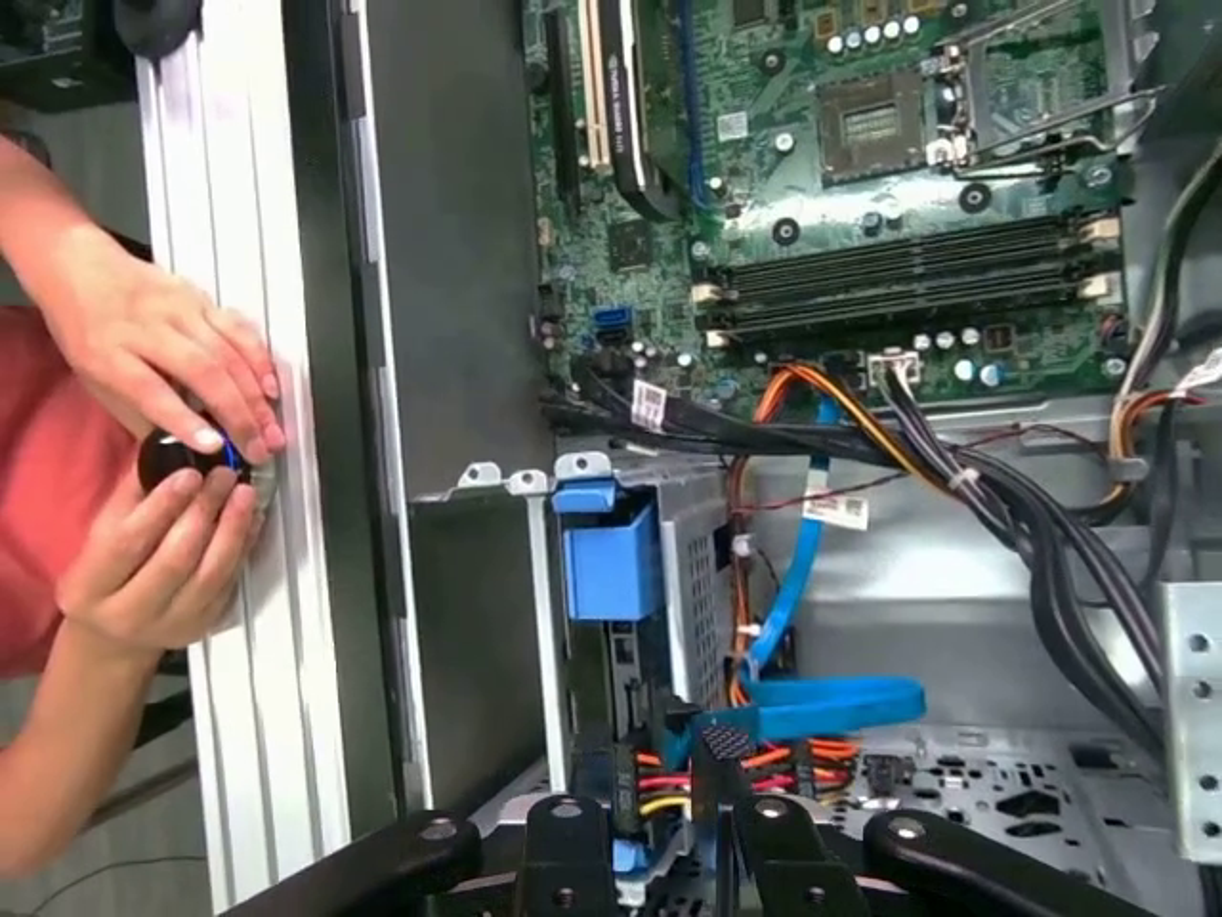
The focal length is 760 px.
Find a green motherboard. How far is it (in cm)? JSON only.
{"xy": [816, 243], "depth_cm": 32.7}
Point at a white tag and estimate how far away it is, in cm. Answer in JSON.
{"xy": [646, 396], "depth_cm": 28.1}
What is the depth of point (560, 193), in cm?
36.3
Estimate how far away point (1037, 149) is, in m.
0.283
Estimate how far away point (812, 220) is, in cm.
32.6
